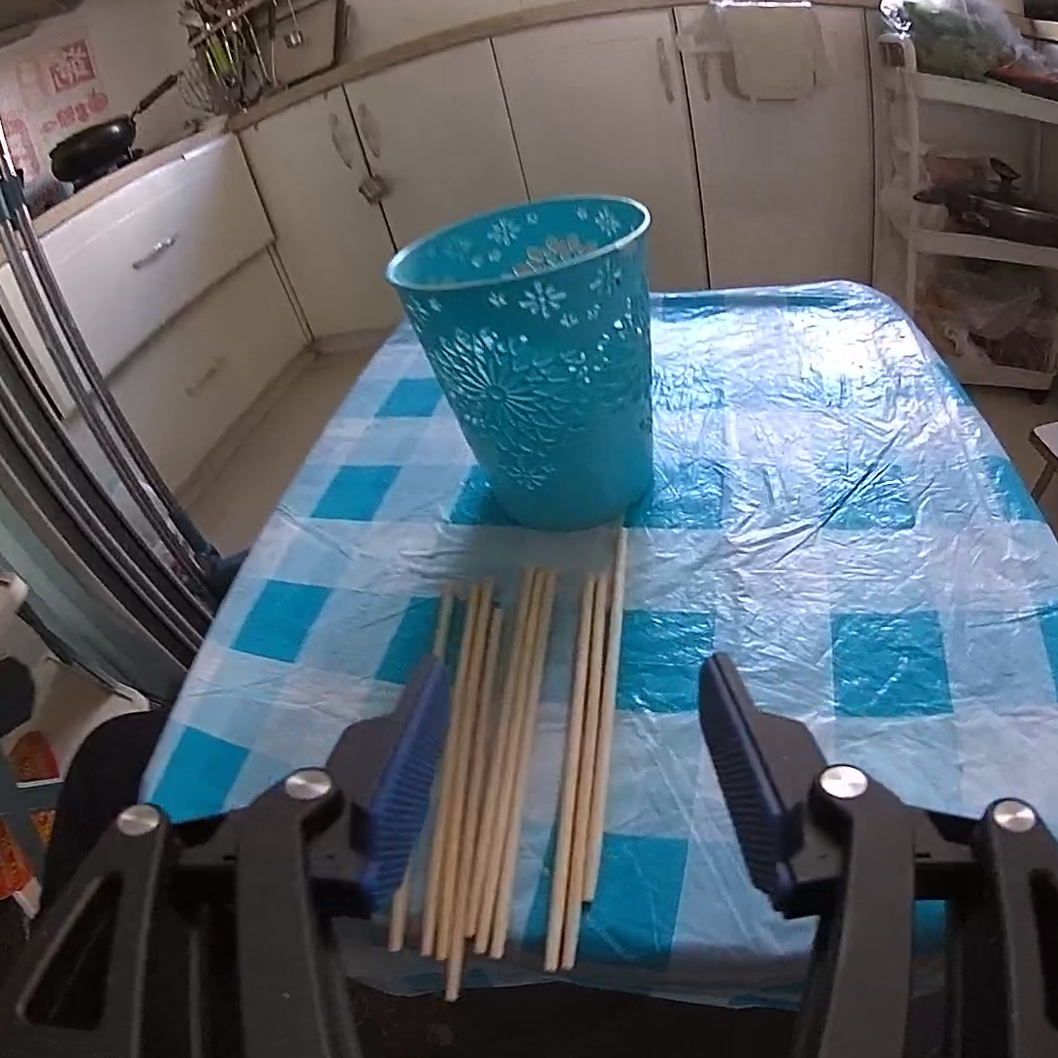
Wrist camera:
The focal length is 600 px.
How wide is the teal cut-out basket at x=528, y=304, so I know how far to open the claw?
4.2 inches
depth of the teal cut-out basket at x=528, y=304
9.1 inches
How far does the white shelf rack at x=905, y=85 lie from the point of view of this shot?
25.4 inches
